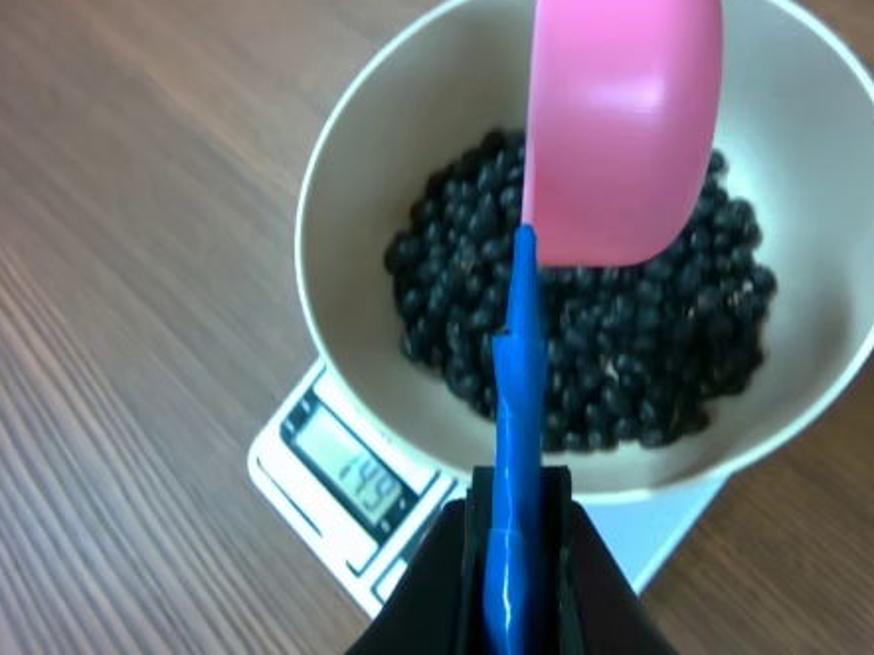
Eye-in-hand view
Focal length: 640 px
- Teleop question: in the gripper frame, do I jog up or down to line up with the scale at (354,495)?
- Down
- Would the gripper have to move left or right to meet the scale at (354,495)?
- Left
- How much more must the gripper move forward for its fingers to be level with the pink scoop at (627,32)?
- 4.2 centimetres
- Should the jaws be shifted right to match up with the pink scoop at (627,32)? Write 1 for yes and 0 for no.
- 1
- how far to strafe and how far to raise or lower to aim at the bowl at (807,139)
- Right: 8.7 centimetres and up: 3.4 centimetres
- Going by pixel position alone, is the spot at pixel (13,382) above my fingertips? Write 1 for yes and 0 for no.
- 1
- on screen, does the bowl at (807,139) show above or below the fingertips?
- Above
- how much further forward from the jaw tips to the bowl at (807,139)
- 12.5 centimetres
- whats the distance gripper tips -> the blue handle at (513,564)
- 2.5 centimetres
